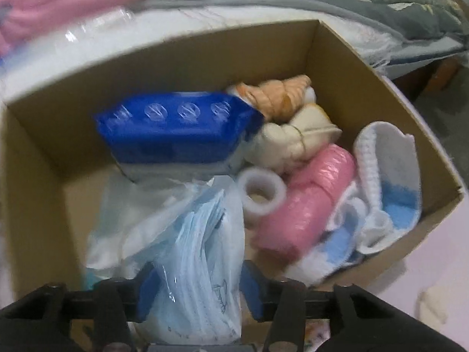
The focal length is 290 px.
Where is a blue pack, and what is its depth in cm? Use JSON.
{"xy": [201, 128], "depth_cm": 20.3}
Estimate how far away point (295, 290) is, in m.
0.089
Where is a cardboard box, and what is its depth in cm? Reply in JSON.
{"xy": [57, 161], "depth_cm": 24.8}
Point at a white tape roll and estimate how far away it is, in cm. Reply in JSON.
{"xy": [266, 183], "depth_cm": 24.7}
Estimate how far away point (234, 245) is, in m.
0.130
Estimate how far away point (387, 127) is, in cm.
19.7
